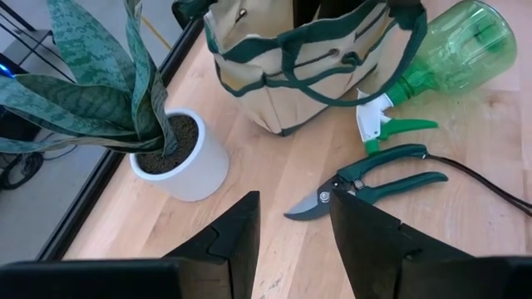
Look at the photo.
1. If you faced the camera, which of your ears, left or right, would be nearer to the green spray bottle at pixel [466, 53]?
left
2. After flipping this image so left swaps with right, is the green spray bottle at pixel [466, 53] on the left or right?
left
